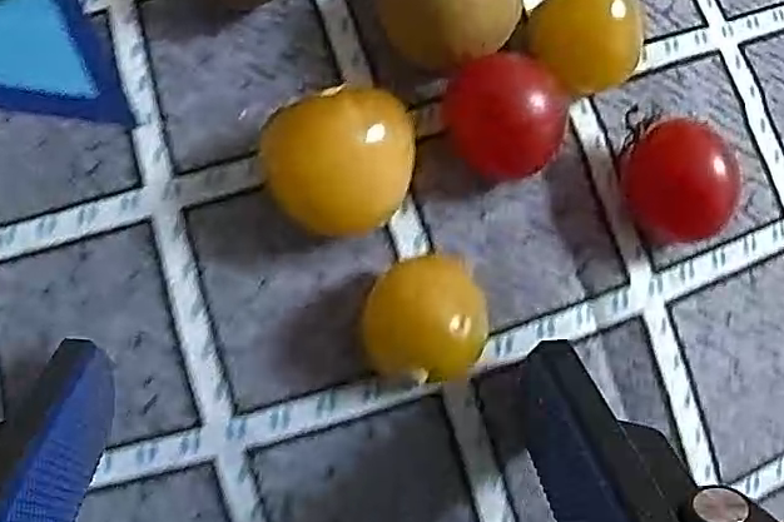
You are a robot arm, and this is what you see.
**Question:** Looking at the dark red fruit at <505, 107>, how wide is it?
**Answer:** About 2.0 centimeters.

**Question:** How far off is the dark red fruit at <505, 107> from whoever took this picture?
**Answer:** About 12.1 centimeters.

